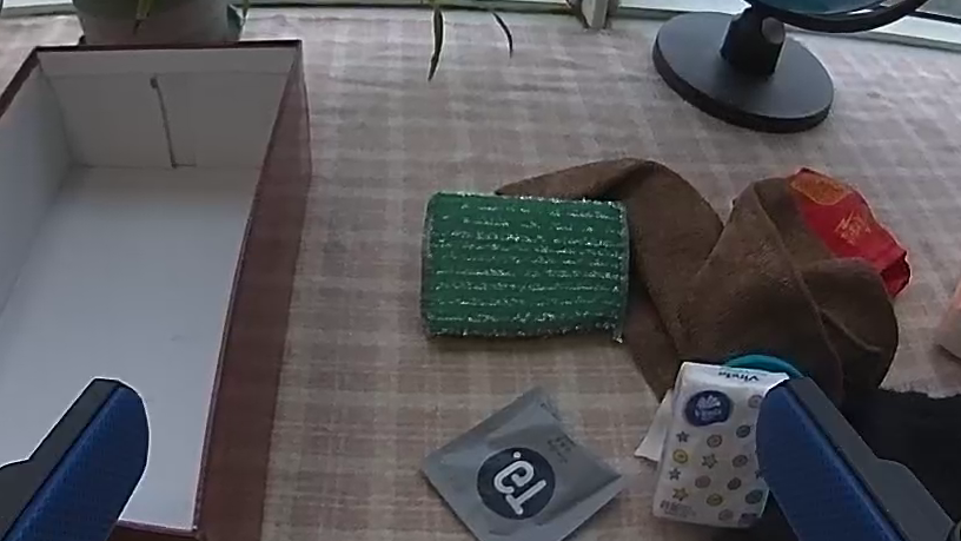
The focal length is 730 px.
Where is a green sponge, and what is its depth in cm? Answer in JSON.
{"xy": [524, 265], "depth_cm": 39.7}
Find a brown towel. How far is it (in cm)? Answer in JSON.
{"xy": [775, 287], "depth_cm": 33.6}
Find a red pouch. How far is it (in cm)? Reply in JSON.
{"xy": [846, 222], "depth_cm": 41.3}
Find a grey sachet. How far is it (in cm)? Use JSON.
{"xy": [522, 481], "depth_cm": 32.5}
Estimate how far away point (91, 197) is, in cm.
45.4
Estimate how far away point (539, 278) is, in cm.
39.5
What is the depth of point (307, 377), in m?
0.368
